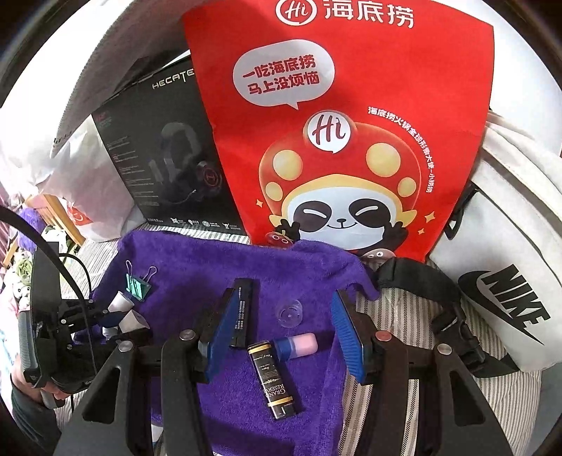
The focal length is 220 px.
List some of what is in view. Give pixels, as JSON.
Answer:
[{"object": "black stick", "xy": [242, 312]}]

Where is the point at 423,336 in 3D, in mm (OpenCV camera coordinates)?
(147, 105, 179)

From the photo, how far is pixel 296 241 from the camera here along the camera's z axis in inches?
9.40

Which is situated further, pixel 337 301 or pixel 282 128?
pixel 282 128

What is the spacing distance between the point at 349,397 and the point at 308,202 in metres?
0.190

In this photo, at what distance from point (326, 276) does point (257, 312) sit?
0.082 metres

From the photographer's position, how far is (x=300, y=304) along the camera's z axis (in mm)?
218

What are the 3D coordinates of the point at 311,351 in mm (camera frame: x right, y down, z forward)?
(23, 97, 167)

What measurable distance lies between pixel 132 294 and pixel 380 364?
1.020ft

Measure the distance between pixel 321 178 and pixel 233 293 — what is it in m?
0.119

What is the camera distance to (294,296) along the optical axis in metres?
0.225

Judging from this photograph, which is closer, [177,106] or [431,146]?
[431,146]

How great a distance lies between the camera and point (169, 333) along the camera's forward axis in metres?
0.208

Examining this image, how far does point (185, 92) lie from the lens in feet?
0.497

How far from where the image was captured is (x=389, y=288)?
0.221 m

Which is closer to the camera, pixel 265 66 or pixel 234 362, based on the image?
pixel 265 66

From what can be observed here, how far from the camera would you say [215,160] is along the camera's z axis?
210 mm

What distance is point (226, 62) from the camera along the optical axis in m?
0.115
